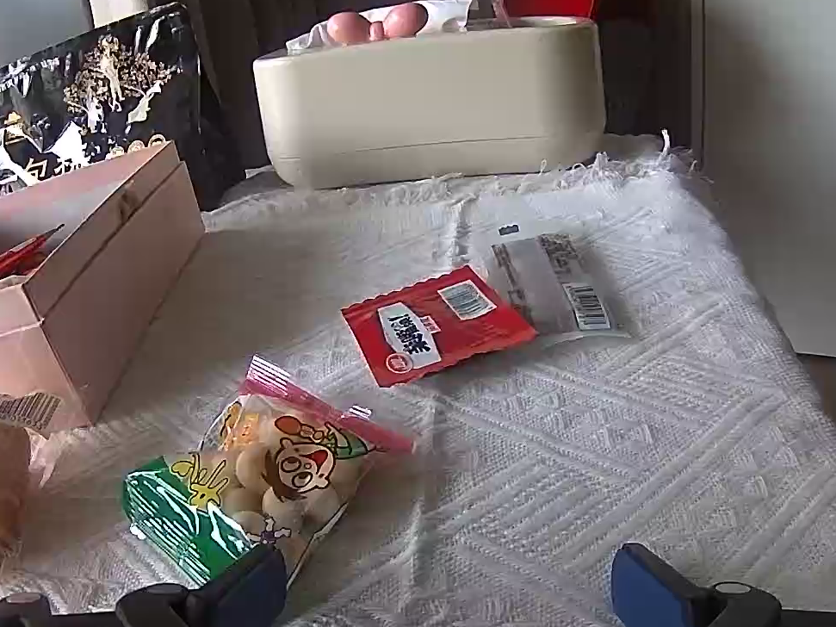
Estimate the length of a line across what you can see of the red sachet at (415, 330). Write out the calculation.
True size ≈ 6.2 cm
Edges: (360, 349), (506, 301)
Size in the image = √((506 − 360)² + (349 − 301)²) = 154 px
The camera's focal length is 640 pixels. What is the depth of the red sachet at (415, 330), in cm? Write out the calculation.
Distance from the camera = focal length × true size ÷ size in the image = 640 × 6.2 ÷ 154 = 25.8 cm
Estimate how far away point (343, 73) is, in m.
0.374
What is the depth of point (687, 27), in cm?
79.4
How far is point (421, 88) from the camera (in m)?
0.376
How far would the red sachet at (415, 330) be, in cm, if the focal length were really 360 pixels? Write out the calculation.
Distance from the camera = focal length × true size ÷ size in the image = 360 × 6.2 ÷ 154 = 14.5 cm
